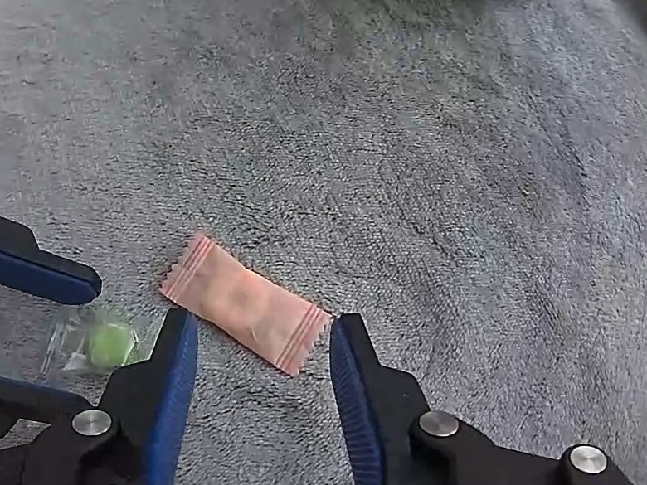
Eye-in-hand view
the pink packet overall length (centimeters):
4.9
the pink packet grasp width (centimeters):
2.1
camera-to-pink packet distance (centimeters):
15.0
